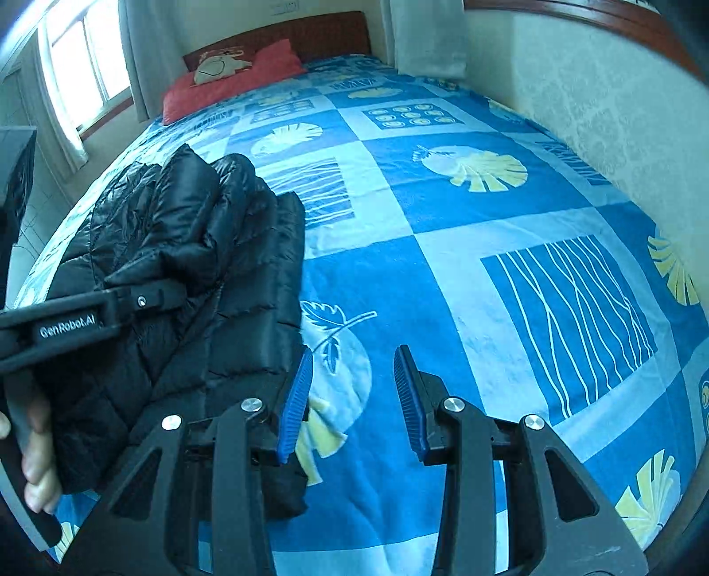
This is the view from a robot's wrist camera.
<question>When you look at this photo, can you tell me which of the two, the spot at pixel (315, 313) or the spot at pixel (512, 144), is positioned farther away from the camera that took it?
Options: the spot at pixel (512, 144) | the spot at pixel (315, 313)</question>
<answer>the spot at pixel (512, 144)</answer>
<question>Find the real distance, not the image one, between the spot at pixel (215, 81) and the spot at pixel (461, 369).
Options: 62.1 inches | 33.4 inches</question>
<answer>62.1 inches</answer>
<question>Guess how far the spot at pixel (280, 162) is from the lens.
Options: 8.8 inches | 23.5 inches | 38.4 inches | 14.4 inches</question>
<answer>14.4 inches</answer>
<question>Depth reading at the spot at pixel (196, 298)?
Options: 6.0 inches | 3.2 inches</question>
<answer>6.0 inches</answer>
<question>Which one is deeper in the image, the spot at pixel (475, 348) or the spot at pixel (215, 81)?
Options: the spot at pixel (475, 348) | the spot at pixel (215, 81)</question>
<answer>the spot at pixel (215, 81)</answer>
<question>How far is the spot at pixel (280, 162) from the spot at pixel (196, 298)?
Options: 4.4 inches | 11.3 inches | 7.1 inches</question>
<answer>11.3 inches</answer>
<question>For this image, is the spot at pixel (461, 369) less than 4 inches away from the camera?
Options: Yes | No</question>
<answer>No</answer>
